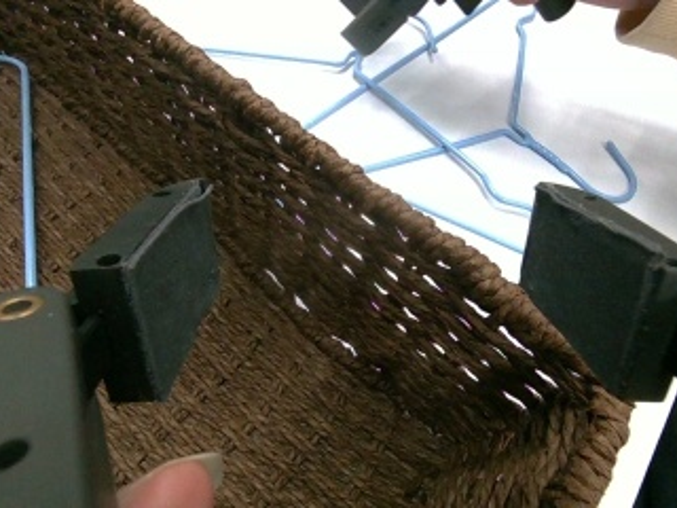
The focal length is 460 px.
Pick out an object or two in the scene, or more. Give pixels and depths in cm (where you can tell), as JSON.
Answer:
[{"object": "table hangers", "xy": [477, 172]}, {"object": "basket wall", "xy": [373, 286], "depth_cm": 17.1}]

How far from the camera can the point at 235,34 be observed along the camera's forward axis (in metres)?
0.352

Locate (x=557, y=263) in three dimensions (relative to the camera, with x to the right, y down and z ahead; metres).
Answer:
(0.047, 0.002, 0.098)

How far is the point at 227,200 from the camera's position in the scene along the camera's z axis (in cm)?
21.6

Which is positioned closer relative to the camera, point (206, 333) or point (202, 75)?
point (202, 75)

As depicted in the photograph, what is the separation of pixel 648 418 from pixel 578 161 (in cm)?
18.5

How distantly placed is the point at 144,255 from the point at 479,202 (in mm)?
261

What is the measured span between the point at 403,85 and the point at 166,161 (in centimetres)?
19.8

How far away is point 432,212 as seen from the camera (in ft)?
0.962

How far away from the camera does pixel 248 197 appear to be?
0.642 feet

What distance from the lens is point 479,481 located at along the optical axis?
15.6 centimetres

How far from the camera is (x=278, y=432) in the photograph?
20.8 cm

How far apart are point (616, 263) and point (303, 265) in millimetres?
137

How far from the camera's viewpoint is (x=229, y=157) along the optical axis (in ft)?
0.601

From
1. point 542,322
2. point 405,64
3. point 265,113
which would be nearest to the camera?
point 542,322

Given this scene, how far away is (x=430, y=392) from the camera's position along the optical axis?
19.3 centimetres

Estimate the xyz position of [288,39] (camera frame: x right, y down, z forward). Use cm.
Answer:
(-3.9, -16.9, 36.0)
